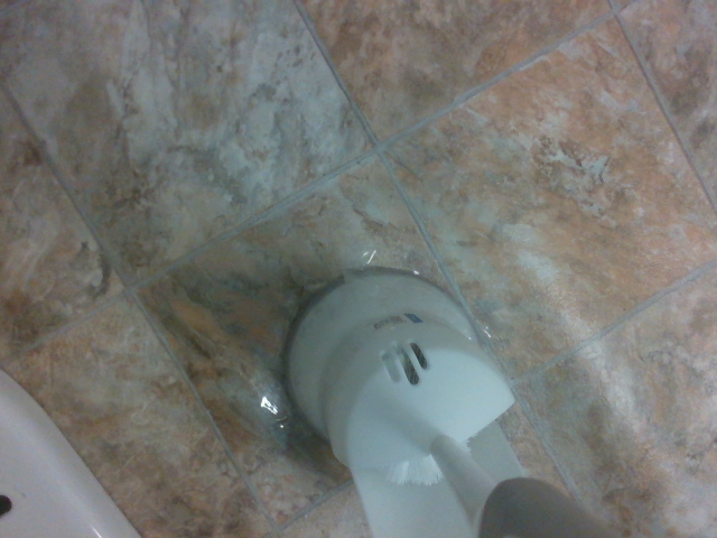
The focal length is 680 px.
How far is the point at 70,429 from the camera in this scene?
1.547ft

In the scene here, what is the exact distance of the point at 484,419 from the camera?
31.3 centimetres

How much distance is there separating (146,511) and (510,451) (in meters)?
0.259

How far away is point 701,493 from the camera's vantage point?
51.8 cm

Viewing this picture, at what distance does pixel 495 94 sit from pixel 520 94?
1.8 cm

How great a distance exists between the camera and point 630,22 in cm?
48.9

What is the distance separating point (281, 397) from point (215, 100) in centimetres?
21.2

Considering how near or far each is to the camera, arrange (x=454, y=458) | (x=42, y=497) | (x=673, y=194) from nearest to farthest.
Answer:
(x=454, y=458)
(x=42, y=497)
(x=673, y=194)

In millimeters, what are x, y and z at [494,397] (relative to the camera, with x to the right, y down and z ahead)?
(63, 64, 320)

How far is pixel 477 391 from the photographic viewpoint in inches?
12.51

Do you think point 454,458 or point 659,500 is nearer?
point 454,458

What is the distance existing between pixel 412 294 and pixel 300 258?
87 mm

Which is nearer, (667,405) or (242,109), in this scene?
(242,109)

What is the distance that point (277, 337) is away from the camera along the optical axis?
18.93 inches

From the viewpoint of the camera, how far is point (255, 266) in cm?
47.6

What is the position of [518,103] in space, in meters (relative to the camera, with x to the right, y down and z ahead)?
(0.112, -0.112, 0.484)

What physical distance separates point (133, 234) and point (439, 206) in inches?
8.38

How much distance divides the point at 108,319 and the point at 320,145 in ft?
0.621

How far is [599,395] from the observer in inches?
19.87

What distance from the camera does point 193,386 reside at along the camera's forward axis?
47.7 cm

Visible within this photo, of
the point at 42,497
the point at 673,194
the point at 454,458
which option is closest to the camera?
the point at 454,458

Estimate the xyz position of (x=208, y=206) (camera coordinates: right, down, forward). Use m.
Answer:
(-0.105, -0.037, 0.469)

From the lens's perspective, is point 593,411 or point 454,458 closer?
point 454,458
